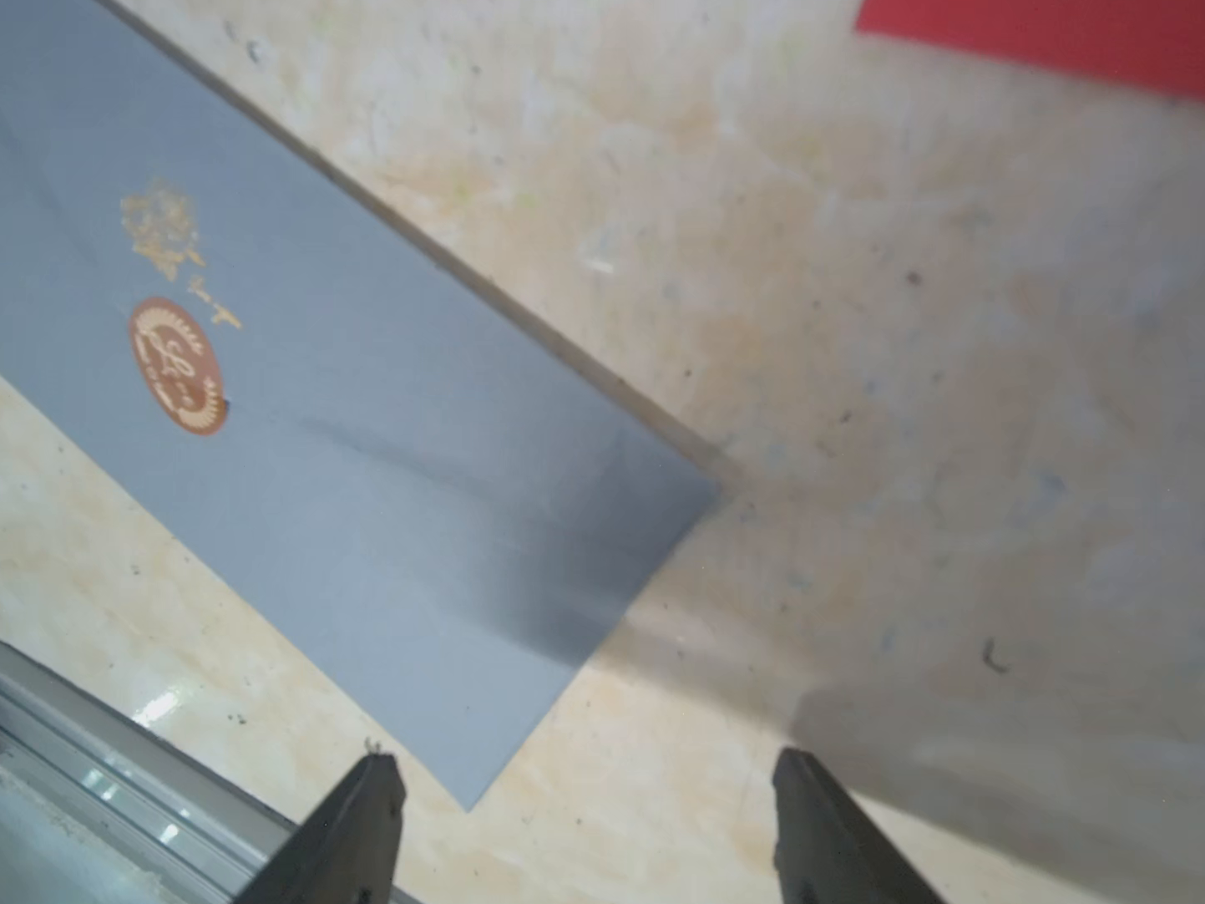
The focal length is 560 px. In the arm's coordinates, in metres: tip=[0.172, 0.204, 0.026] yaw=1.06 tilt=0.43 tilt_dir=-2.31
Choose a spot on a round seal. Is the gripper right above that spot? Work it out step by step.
Round seal: at (180, 367)
Where the gripper would land: (627, 695)
Gap right in the image ≈ -0.110 m
Gap up in the image ≈ 0.049 m
Image right, in the arm's axes = (cos(yaw), sin(yaw)) = (cos(1.06), sin(1.06)) = (0.489, 0.872)
Image up, in the arm's axes = (-sin(yaw), cos(yaw)) = (-0.872, 0.489)
Move = gap right · image right + gap up · image up = -0.110 · (0.489, 0.872) + 0.049 · (-0.872, 0.489) = (-0.097, -0.072) m
New position = tip + move = (0.172, 0.204) + (-0.097, -0.072) = (0.075, 0.132) m
Length of the move = √((-0.097)² + (-0.072)²) = 0.121 m
Lined up (within 0.02 m)? 0.121 ≥ 0.02, so no
